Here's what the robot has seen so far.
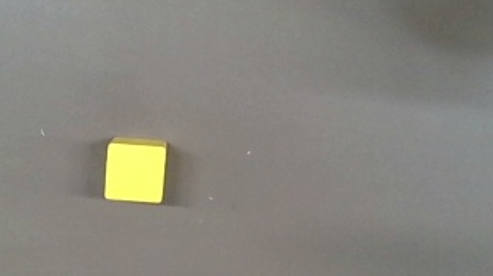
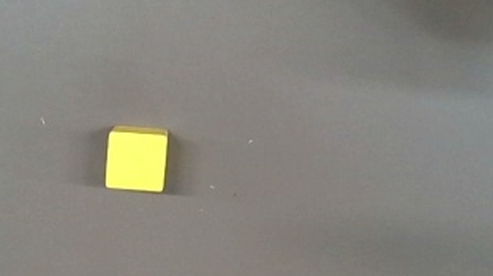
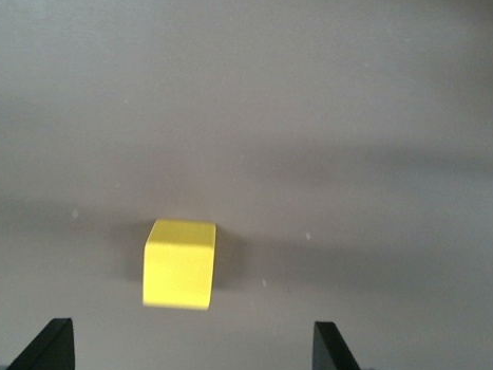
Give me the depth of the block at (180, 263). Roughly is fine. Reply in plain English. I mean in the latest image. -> Around 29 cm.
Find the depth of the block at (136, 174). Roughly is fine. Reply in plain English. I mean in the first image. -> Roughly 52 cm from the viewpoint.
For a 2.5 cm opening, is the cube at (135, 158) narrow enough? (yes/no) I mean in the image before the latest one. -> No.
